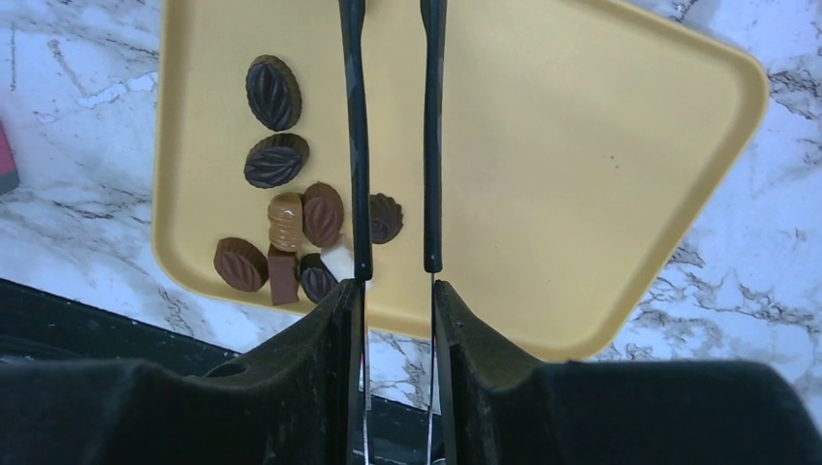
Input: Which side of the image is free of the marble near 729,305, left or right?
Output: left
Input: If a person has spotted the marble near 729,305, is looking leftward in the picture the right advice for finding the brown chocolate near 324,212?
Output: yes
